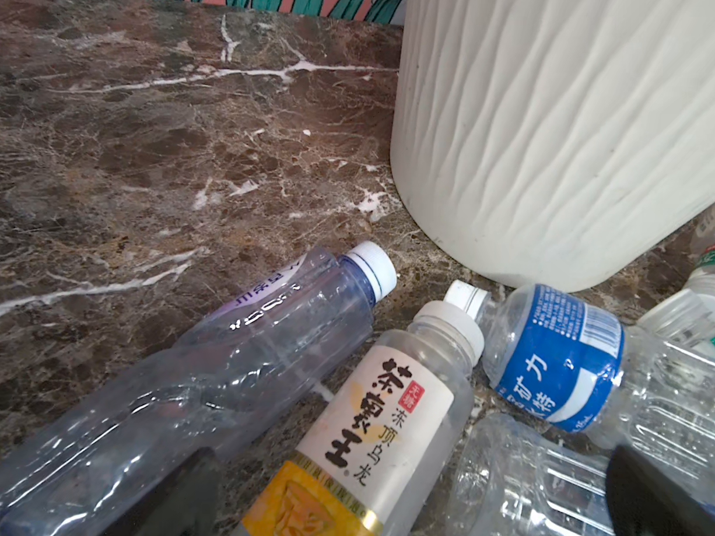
Input: Are the jaws located left of the yellow label @ (309, 528) in this frame? True or false?
Output: False
Input: To bring the blue-labelled bottle @ (620, 387) to the yellow label @ (309, 528), should the robot move it toward the left or the right side of the image?
Output: Left
Input: With the blue-labelled bottle @ (620, 387) as the reference, is the yellow label @ (309, 528) down or up on screen?
Output: Down
